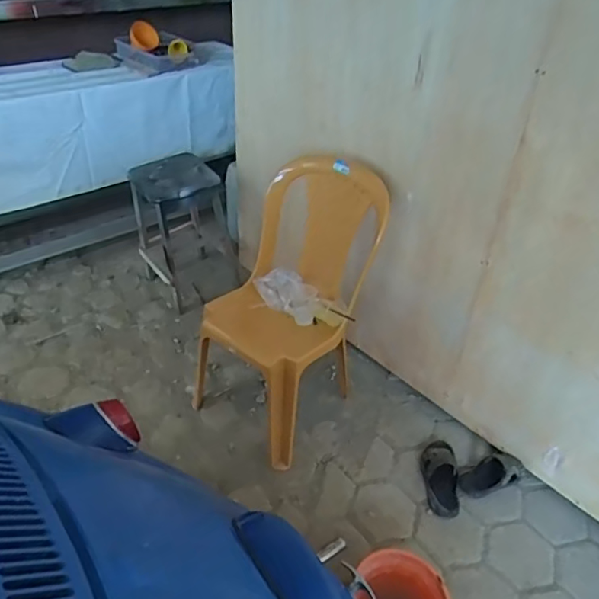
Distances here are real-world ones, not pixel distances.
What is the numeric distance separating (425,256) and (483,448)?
0.672 metres

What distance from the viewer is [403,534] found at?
5.242 feet

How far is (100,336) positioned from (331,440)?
1.001m

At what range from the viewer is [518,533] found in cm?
159.7

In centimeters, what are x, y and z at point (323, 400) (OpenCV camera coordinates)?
(9.0, 38.0, 208.5)

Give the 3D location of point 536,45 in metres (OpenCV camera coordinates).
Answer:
(0.531, -0.569, 1.238)

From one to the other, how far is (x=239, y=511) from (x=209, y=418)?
0.883 meters

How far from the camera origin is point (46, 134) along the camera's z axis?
2.102 meters

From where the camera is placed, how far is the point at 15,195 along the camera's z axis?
2124 mm

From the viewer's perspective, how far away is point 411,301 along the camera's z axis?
188.9 centimetres

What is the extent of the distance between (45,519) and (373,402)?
1.544 m

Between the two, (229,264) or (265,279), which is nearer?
(265,279)

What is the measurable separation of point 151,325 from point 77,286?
1.330 ft

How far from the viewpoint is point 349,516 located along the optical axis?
5.422 ft

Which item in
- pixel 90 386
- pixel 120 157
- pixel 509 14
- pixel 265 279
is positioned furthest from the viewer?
pixel 120 157

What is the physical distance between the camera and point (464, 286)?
5.443ft

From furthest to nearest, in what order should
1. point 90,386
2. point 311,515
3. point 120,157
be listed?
point 120,157 → point 90,386 → point 311,515

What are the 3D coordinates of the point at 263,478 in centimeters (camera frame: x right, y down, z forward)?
(-11.2, 55.3, 171.4)

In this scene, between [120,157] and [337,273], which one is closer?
[337,273]

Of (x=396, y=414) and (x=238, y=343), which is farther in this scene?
(x=396, y=414)

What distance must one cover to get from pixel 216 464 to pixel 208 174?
1.057 meters

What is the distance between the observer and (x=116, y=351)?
2139 mm

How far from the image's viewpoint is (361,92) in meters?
1.658
